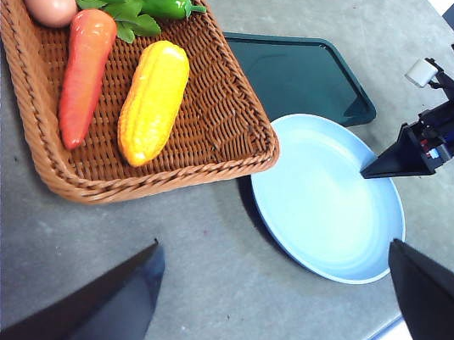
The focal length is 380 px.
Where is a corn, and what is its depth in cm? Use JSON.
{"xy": [152, 102], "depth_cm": 32.6}
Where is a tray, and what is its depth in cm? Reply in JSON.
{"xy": [297, 73], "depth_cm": 55.1}
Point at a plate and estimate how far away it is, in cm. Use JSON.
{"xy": [327, 201], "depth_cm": 44.2}
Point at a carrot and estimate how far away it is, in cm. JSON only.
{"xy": [86, 73], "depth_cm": 32.5}
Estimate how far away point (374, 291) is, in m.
0.409
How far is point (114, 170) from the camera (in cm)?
32.6
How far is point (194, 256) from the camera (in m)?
0.330
